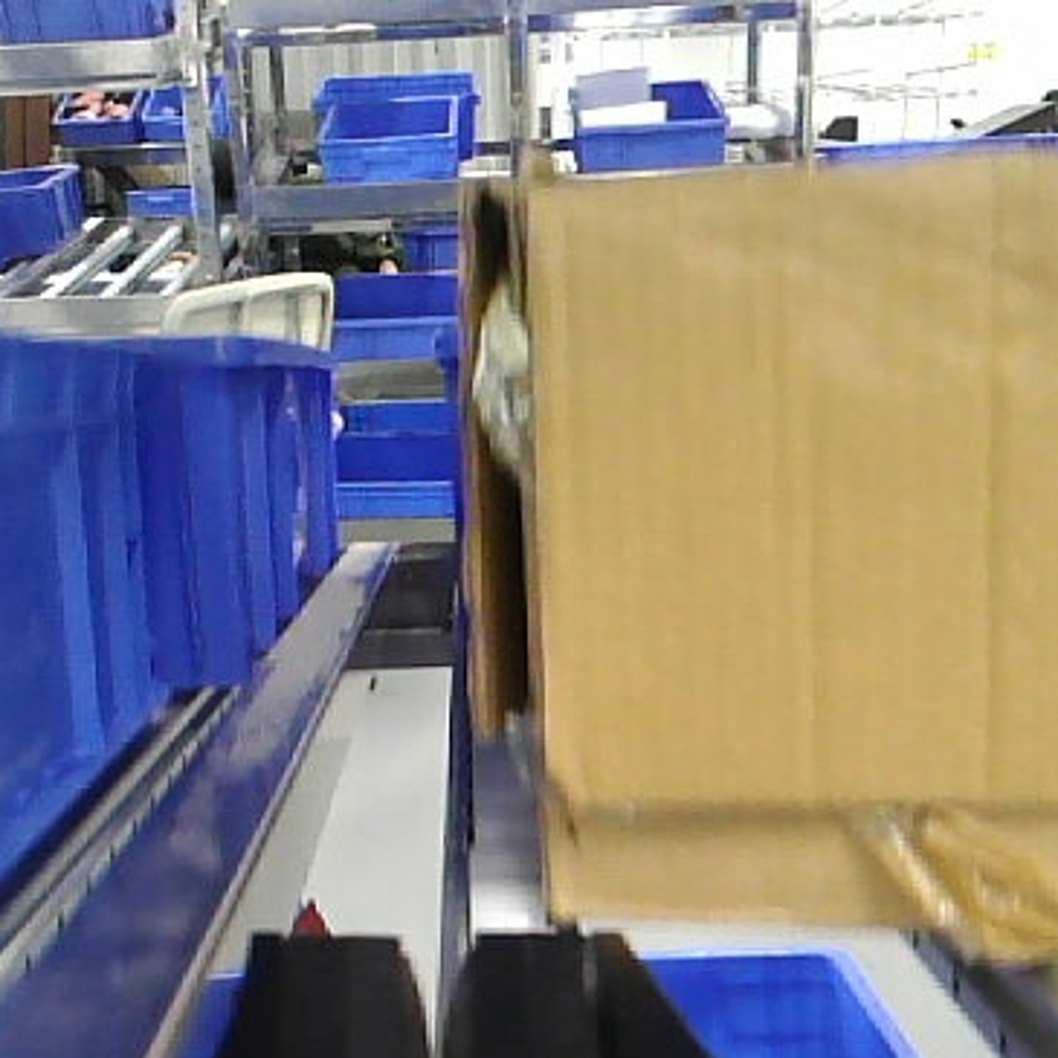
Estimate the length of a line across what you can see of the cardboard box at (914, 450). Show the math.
True span ≈ 18.0 cm
Opposite edges: (914, 163), (914, 917)
Span in the image = 917 − 163 = 754 px
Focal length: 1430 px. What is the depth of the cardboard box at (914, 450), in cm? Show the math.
Depth = focal length × true span ÷ span in the image = 1430 × 18.0 ÷ 754 = 34.1 cm
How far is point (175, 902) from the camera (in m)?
0.345
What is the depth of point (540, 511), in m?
0.350
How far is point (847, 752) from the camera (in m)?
0.348
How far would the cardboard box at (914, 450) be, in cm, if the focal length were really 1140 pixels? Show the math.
Depth = focal length × true span ÷ span in the image = 1140 × 18.0 ÷ 754 = 27.2 cm
